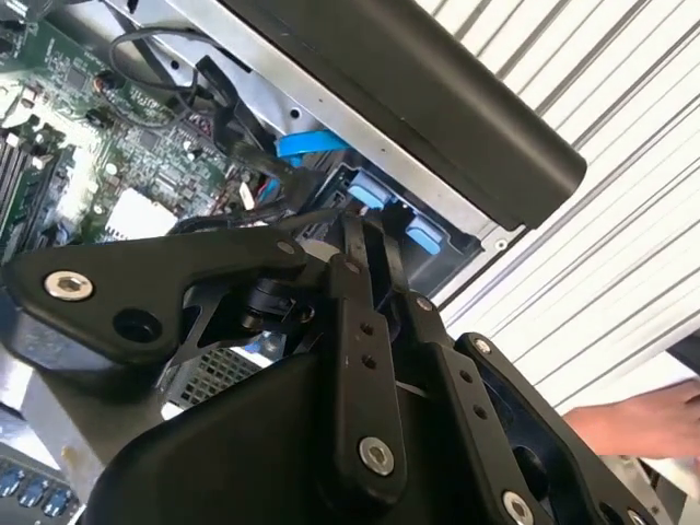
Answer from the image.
**Does the camera see the surface at <127, 132> from a shorter distance than the surface at <560, 188>? Reply YES or NO.**
NO

**Does the camera see the surface at <407, 37> from a shorter distance than the surface at <92, 91>? Reply YES or NO.**
YES

**Does the camera see the surface at <516, 302> from a shorter distance than the surface at <303, 409>? Reply YES or NO.**
NO

**What depth would a depth sensor at the camera report for the surface at <26, 226>, in centimeters? Answer in a sentence.**
The depth is 35.4 cm.

